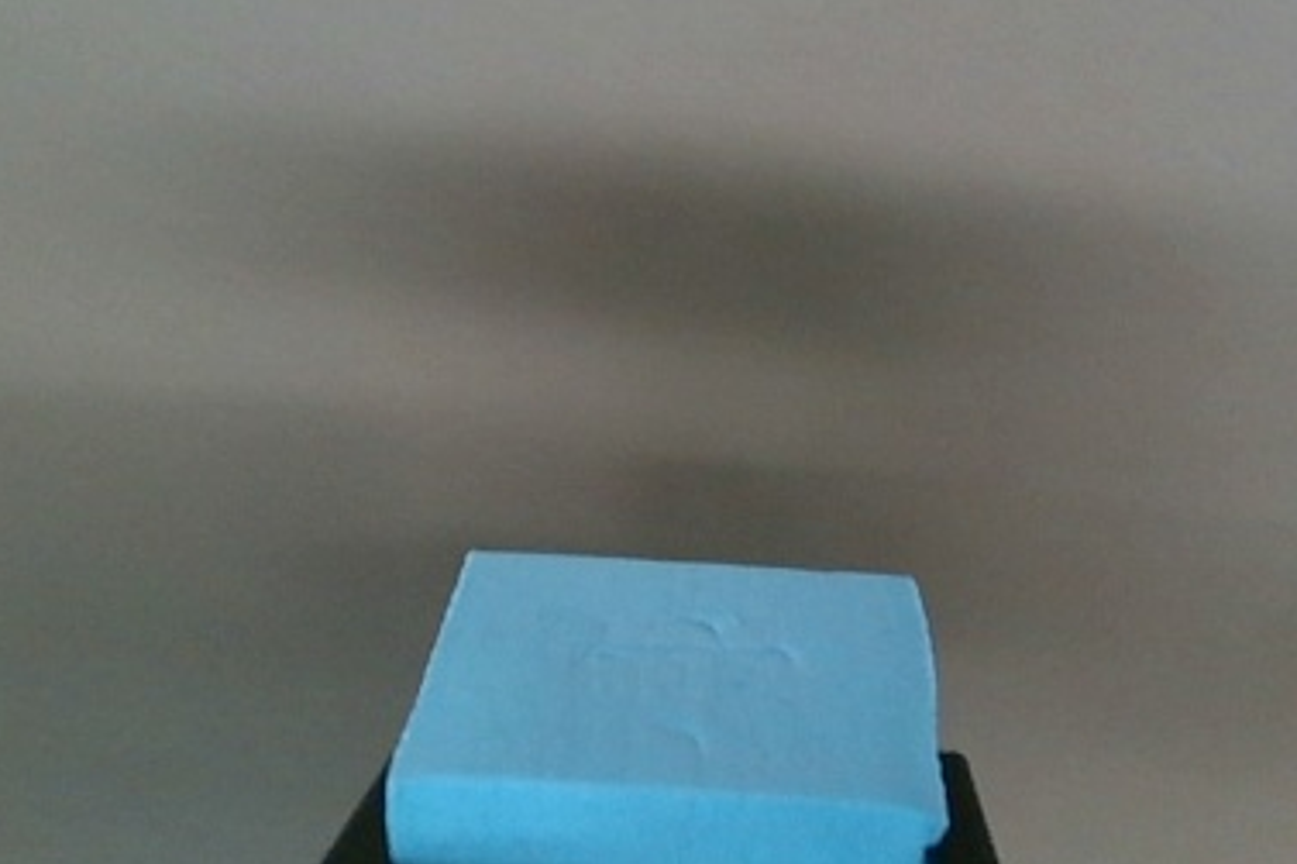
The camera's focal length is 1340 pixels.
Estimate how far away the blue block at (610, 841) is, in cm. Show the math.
Physical size ≈ 5.3 cm
Edges: (389, 839), (926, 844)
Apparent size = √((926 − 389)² + (844 − 839)²) = 537 px
Distance from the camera = focal length × physical size ÷ apparent size = 1340 × 5.3 ÷ 537 = 13.2 cm
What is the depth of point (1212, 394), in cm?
29.1
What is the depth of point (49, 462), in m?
0.271
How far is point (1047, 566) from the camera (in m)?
0.297
